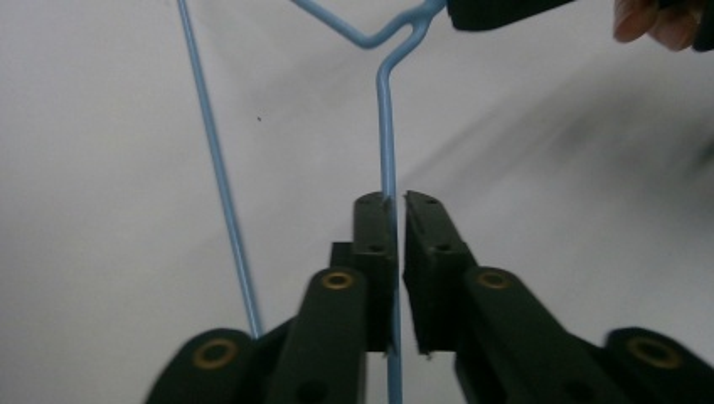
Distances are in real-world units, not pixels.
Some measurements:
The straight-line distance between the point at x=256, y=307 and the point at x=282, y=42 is 15.0 cm.
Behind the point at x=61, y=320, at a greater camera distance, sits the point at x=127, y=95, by 4.5 cm.
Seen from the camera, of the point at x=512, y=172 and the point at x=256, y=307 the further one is the point at x=512, y=172.
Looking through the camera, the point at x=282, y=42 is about 21.4 cm away.
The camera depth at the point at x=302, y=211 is 17.4 cm.
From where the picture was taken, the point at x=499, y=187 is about 17.9 cm away.
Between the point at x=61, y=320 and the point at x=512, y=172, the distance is 21.6 cm.
